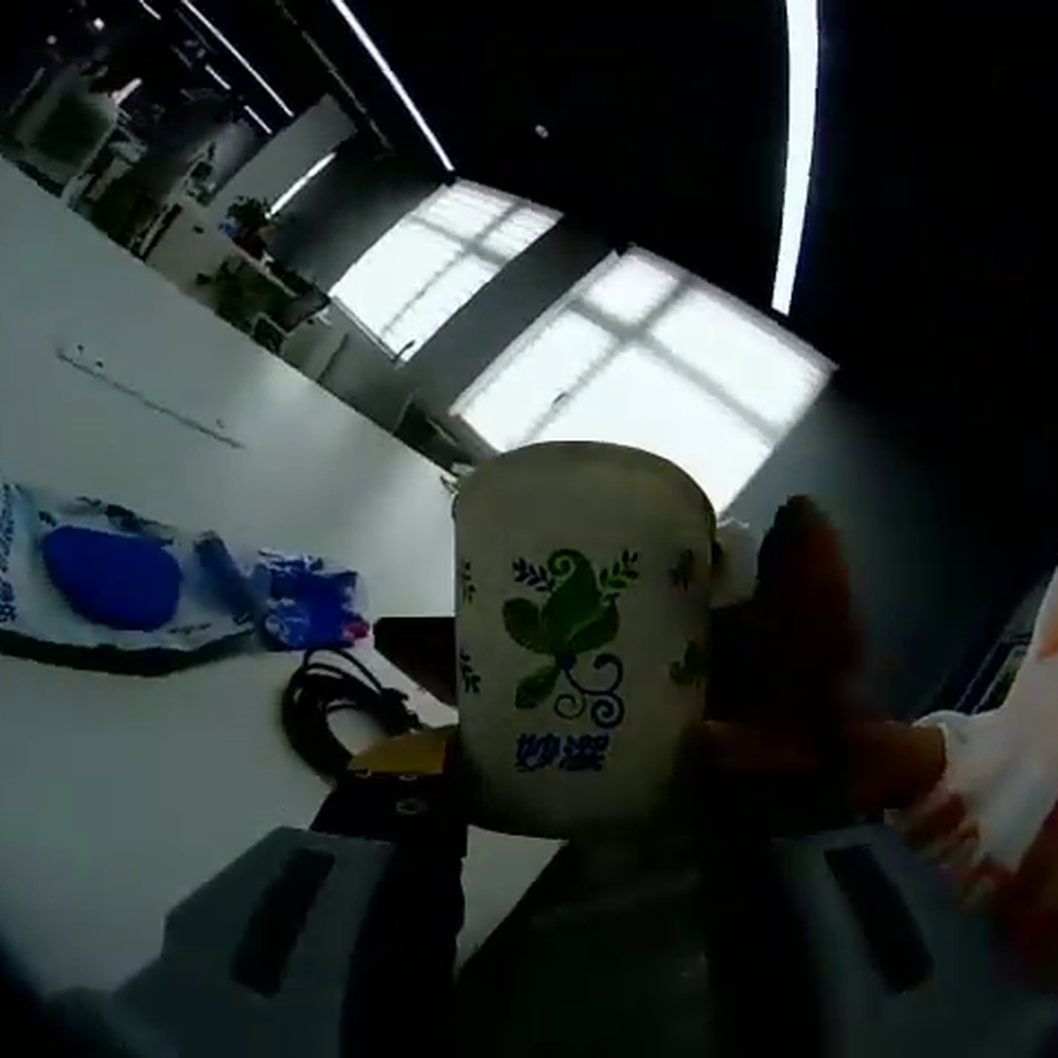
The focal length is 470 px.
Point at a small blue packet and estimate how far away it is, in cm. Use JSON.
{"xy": [309, 598], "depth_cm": 35.5}
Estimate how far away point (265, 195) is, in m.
3.431
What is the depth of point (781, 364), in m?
2.582
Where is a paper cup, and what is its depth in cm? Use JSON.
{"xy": [583, 640], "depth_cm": 9.1}
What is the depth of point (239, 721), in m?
0.200
